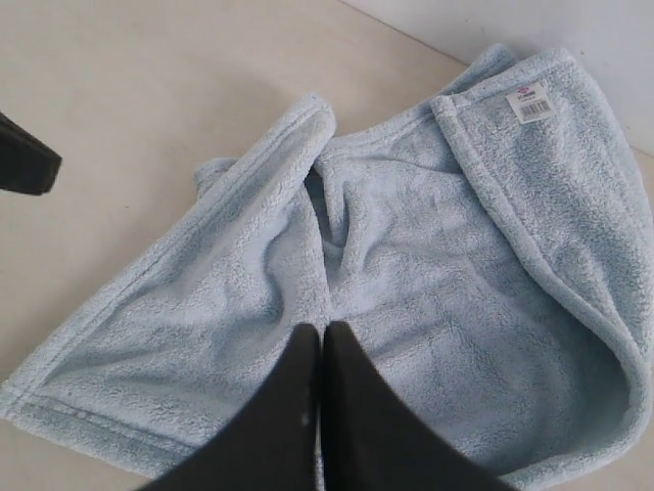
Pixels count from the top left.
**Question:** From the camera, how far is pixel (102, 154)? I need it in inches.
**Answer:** 18.2 in.

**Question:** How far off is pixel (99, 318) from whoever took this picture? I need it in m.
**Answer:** 0.366 m.

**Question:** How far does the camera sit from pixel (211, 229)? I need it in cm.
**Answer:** 41.2 cm.

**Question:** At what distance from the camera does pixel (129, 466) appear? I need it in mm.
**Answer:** 320 mm.

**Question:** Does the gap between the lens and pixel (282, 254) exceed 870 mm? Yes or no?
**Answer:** No.

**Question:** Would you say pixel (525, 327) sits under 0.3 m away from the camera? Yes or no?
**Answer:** No.

